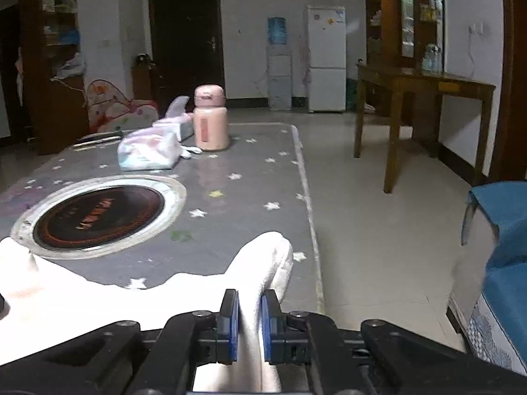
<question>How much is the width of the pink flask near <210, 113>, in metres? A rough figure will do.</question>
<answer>0.08 metres</answer>
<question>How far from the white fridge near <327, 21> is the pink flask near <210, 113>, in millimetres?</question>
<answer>3928 millimetres</answer>
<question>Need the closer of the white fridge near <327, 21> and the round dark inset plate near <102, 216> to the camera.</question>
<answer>The round dark inset plate</answer>
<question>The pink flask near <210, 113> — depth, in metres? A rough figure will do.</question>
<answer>0.76 metres</answer>
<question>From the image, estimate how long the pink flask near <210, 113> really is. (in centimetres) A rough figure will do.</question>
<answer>15 centimetres</answer>
